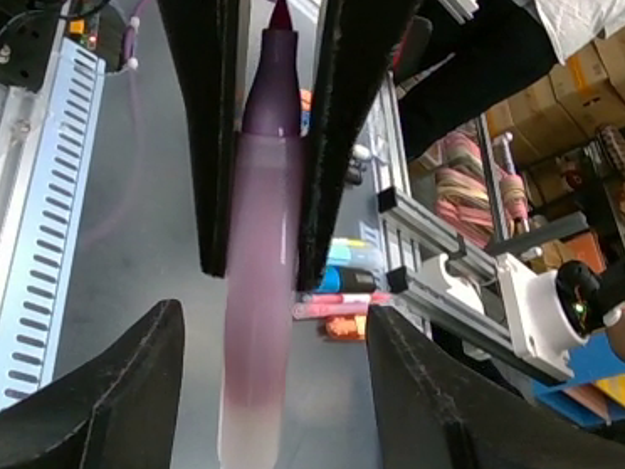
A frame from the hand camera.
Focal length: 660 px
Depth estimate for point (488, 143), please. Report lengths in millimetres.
I'd estimate 2313 millimetres.

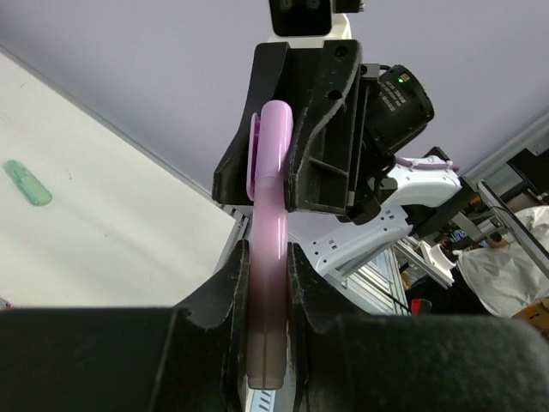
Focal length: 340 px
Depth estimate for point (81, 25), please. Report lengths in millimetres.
I'd estimate 686 millimetres.

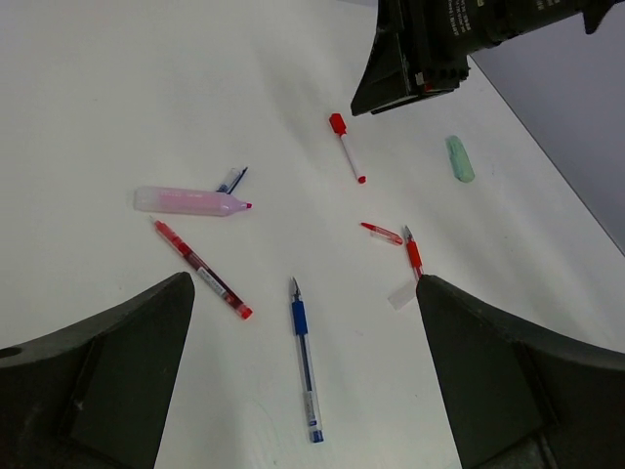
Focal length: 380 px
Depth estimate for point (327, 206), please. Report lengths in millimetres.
I'd estimate 418 millimetres.

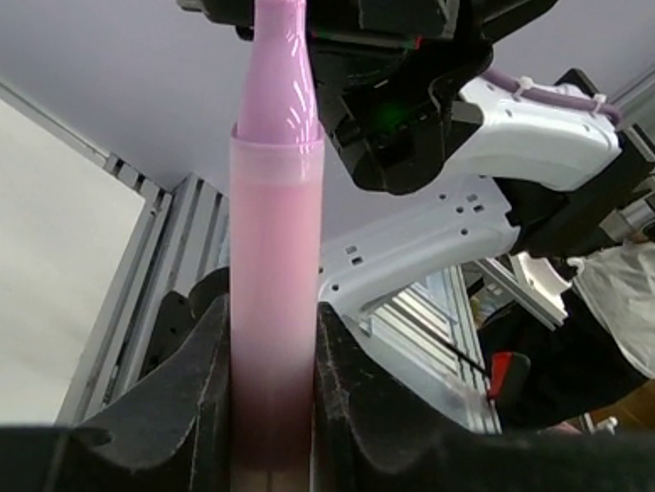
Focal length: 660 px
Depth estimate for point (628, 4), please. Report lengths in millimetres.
I'd estimate 688 millimetres.

